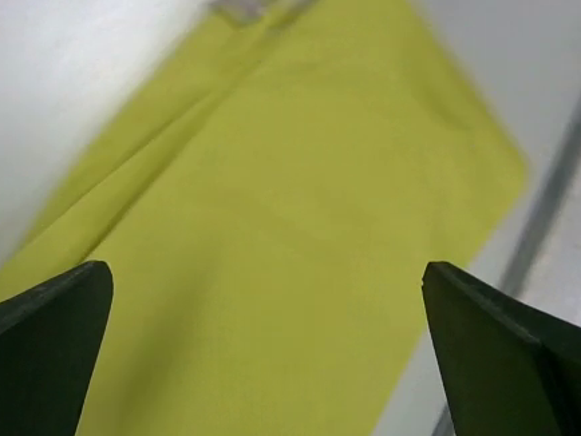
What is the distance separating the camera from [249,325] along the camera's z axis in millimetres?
330

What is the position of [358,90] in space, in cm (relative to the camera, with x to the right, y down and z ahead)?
(4.3, -8.2, 32.9)

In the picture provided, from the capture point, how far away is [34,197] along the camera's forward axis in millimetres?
281

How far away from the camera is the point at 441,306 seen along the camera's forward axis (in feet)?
0.439

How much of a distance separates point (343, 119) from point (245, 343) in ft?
0.508

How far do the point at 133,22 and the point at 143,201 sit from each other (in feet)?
0.333

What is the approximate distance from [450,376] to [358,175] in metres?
0.221

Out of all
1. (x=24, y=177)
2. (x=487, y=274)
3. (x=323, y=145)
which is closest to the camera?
(x=24, y=177)

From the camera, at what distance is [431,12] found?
1.255ft

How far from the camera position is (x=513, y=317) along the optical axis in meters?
0.097

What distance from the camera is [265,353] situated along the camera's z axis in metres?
0.338

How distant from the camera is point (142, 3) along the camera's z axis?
0.939ft

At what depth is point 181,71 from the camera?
28.7 centimetres

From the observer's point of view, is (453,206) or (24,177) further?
(453,206)

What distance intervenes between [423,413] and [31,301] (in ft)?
1.303

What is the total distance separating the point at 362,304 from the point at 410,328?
0.158 ft

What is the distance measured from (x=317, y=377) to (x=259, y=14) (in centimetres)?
24.3

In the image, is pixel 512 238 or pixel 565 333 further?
pixel 512 238

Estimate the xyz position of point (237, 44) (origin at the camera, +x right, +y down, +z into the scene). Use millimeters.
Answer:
(-31, -102, 301)

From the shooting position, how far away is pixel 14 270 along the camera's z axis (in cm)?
25.0

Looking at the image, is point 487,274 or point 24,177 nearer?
point 24,177

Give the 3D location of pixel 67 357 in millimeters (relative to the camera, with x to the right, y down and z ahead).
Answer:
(-52, 32, 120)

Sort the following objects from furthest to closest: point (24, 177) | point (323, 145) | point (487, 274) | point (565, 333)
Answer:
point (487, 274), point (323, 145), point (24, 177), point (565, 333)
